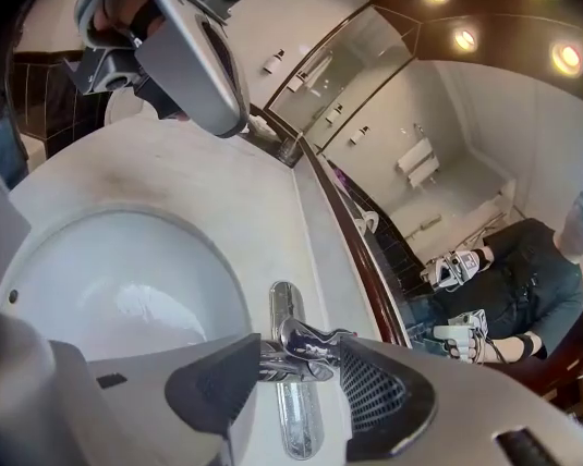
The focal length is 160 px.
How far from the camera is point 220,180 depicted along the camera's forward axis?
38.4 cm

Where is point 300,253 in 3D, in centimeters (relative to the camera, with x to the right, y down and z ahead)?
(2.0, 4.7, 38.2)

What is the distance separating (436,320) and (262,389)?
0.744 metres

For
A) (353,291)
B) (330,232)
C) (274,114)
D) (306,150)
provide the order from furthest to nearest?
(274,114)
(306,150)
(330,232)
(353,291)

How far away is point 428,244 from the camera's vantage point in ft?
4.201

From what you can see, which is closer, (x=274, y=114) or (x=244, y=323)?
(x=244, y=323)

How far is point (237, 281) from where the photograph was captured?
23.9cm

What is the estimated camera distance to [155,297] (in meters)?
0.157

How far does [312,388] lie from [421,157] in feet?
5.849

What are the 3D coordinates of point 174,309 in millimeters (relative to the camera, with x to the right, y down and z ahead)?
(-142, 87, 163)

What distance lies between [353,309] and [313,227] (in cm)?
25.0

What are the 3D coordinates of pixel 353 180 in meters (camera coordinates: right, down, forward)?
(0.563, -0.497, 1.442)

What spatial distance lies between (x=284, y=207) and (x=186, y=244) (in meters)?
0.305

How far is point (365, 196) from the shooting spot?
1.551m

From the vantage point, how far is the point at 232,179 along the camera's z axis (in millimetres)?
420

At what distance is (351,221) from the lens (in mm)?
347

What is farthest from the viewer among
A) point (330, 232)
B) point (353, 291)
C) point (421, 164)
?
point (421, 164)

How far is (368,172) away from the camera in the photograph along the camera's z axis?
138.3 cm

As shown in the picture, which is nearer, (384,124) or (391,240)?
(384,124)

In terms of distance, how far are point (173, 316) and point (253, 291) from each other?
0.389ft

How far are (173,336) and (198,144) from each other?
1.635 ft

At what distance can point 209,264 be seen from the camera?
0.761 feet

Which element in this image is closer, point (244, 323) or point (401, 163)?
point (244, 323)
